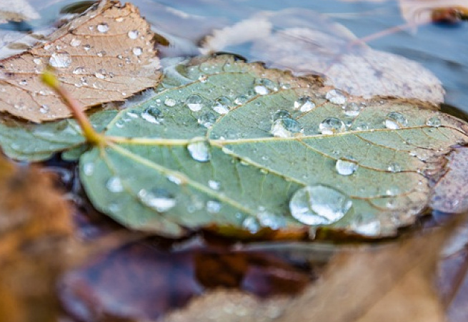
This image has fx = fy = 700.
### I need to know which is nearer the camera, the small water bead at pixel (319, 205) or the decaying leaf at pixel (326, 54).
The small water bead

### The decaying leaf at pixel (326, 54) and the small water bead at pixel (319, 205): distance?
4.8 cm

